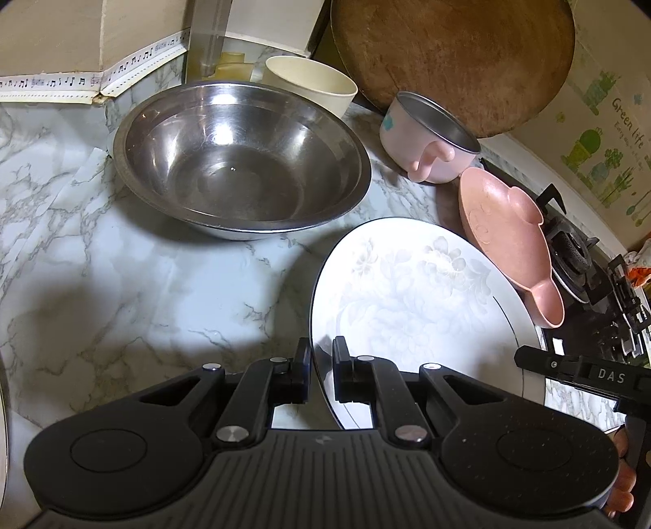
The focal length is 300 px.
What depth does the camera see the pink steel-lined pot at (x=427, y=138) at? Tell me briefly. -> 28.3 centimetres from the camera.
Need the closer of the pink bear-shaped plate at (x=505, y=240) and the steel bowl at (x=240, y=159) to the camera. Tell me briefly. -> The steel bowl is in front.
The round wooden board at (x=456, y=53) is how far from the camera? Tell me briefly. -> About 31.6 centimetres from the camera.
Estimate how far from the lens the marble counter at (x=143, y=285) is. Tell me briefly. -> Roughly 16.7 centimetres.
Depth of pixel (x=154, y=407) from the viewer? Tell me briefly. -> That's 6.3 centimetres.
